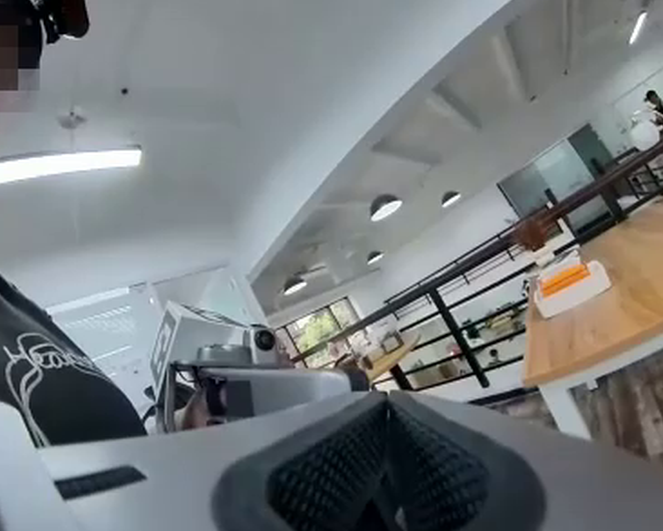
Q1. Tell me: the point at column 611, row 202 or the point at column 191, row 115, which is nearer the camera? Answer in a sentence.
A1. When the point at column 611, row 202 and the point at column 191, row 115 are compared by distance to the camera, the closer is the point at column 611, row 202.

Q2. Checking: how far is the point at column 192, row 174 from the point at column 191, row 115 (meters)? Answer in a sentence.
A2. As the crow flies, the point at column 192, row 174 to the point at column 191, row 115 is 0.80m.

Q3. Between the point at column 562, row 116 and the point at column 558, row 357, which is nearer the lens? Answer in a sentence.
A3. Between the point at column 558, row 357 and the point at column 562, row 116, the one that comes first in depth is the point at column 558, row 357.

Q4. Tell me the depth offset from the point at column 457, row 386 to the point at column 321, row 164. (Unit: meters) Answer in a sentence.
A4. The point at column 321, row 164 is more remote from the camera than the point at column 457, row 386 by 0.33m.

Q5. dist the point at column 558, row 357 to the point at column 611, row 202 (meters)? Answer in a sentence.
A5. The point at column 558, row 357 and the point at column 611, row 202 sit about 1.26m from each other.

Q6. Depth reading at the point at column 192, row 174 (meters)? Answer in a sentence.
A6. The camera sees the point at column 192, row 174 at a depth of 3.16m.

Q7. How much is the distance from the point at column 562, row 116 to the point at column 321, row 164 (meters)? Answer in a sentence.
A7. A straight line from the point at column 562, row 116 to the point at column 321, row 164 would be 5.56m long.

